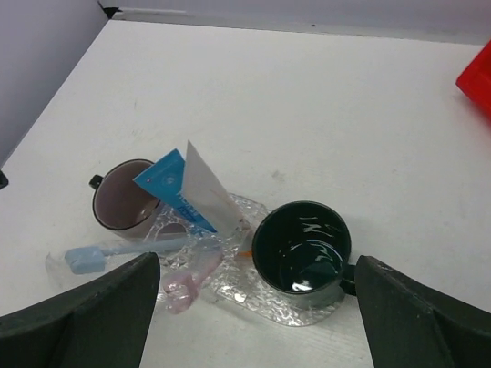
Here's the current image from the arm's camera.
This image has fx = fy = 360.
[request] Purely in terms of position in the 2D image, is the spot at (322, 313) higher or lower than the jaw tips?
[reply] Lower.
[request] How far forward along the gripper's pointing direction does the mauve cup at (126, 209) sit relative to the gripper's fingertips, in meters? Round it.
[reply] Around 0.21 m.
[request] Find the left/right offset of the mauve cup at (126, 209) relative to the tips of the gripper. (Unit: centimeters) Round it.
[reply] 17 cm left.
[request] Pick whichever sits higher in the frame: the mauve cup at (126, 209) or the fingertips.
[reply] The mauve cup at (126, 209).
